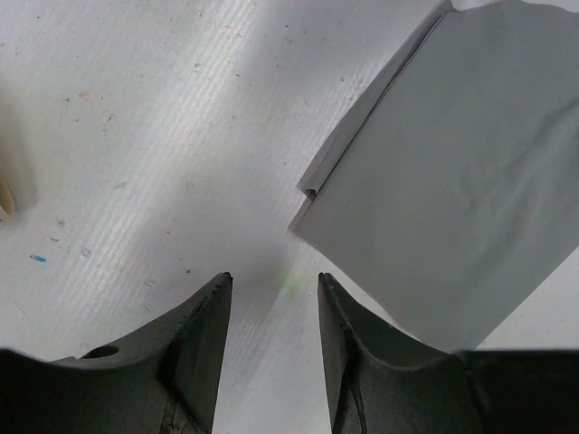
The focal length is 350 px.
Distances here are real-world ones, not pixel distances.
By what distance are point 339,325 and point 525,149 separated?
177 millimetres

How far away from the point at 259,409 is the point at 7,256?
5.52 inches

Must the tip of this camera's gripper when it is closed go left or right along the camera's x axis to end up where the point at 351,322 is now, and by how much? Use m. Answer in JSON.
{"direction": "right", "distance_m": 0.023}

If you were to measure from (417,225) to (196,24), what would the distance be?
0.483 feet

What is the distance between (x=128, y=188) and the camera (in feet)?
0.52

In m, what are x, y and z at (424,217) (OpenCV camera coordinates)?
(0.071, -0.001, 0.193)

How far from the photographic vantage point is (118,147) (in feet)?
0.51

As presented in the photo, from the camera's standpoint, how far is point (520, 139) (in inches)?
7.85

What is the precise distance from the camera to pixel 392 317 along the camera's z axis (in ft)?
0.65

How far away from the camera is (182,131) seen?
0.525ft

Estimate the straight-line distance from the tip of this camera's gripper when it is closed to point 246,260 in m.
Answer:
0.03

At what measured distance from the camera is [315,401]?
19.4 cm

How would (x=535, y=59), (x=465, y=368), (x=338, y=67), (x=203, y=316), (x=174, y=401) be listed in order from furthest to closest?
(x=535, y=59)
(x=338, y=67)
(x=203, y=316)
(x=174, y=401)
(x=465, y=368)

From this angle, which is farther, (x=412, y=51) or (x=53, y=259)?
(x=412, y=51)

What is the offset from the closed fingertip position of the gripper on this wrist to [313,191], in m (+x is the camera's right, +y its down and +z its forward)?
(0.017, -0.039, 0.029)

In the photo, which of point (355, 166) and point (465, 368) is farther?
point (355, 166)

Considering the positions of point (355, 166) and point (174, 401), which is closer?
point (174, 401)

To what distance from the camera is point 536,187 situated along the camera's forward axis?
0.21 m

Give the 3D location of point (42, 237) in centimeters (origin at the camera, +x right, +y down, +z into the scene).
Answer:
(-11.1, 0.8, 15.3)

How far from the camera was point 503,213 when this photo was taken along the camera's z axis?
0.20 m

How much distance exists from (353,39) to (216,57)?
6.7cm

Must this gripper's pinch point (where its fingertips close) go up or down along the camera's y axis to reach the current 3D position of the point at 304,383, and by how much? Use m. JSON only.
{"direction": "down", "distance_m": 0.065}

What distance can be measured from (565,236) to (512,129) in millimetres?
79

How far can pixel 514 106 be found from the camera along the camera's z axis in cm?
19.6

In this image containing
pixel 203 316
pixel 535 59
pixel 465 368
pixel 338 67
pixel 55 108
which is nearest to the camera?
pixel 465 368

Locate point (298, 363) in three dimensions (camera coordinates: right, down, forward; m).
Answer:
(0.002, 0.077, 0.189)

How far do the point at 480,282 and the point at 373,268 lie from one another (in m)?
0.07
